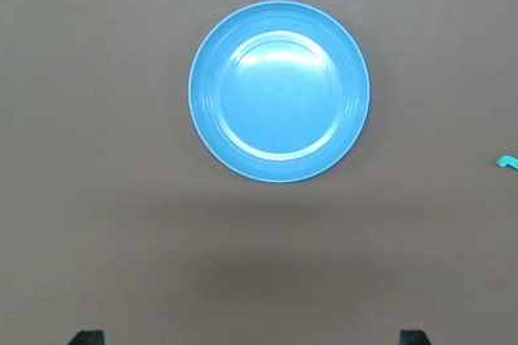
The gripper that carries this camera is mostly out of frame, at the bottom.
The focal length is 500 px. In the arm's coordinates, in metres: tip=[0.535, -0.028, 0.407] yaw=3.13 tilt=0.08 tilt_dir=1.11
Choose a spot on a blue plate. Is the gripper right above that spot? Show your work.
Blue plate: at (278, 91)
Going straight down, the gripper lands at: (287, 151)
Gap right in the image: about -0.010 m
Gap up in the image: about 0.068 m
Image right, in the arm's axes = (cos(yaw), sin(yaw)) = (cos(3.13), sin(3.13)) = (-1.000, 0.012)
Image up, in the arm's axes = (-sin(yaw), cos(yaw)) = (-0.012, -1.000)
Move = gap right * image right + gap up * image up = -0.010 * (-1.000, 0.012) + 0.068 * (-0.012, -1.000) = (0.009, -0.068) m
Target = tip + move = (0.535, -0.028) + (0.009, -0.068) = (0.544, -0.096) m
Distance to move = sqrt(0.009^2 + (-0.068)^2) = 0.069 m
Lined up (within 0.02 m)? 0.069 >= 0.02, so no
